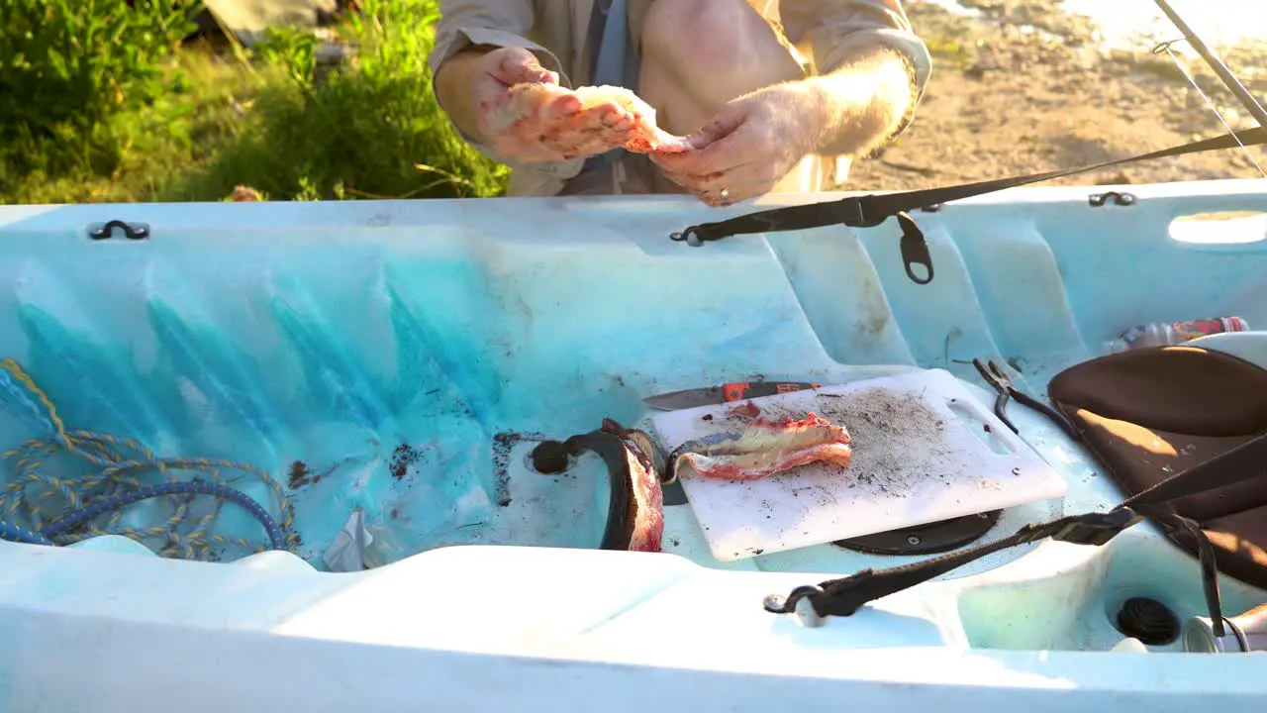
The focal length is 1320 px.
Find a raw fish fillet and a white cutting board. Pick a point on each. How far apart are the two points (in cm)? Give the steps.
Raw fish fillet: pixel (589, 98), depth ≈ 127.2 cm
White cutting board: pixel (876, 476), depth ≈ 127.1 cm
Offset across the image ≈ 45.6 cm
Depth offset = 127.2 − 127.1 = 0.1 cm
Straight-line distance = √(offset across the image² + depth offset²) = √(45.6² + 0.1²) = 45.6 cm
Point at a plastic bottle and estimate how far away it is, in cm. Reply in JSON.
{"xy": [1172, 333], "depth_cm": 152.1}
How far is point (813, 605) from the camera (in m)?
0.977
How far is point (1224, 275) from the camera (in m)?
1.556
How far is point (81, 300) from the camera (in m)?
1.340
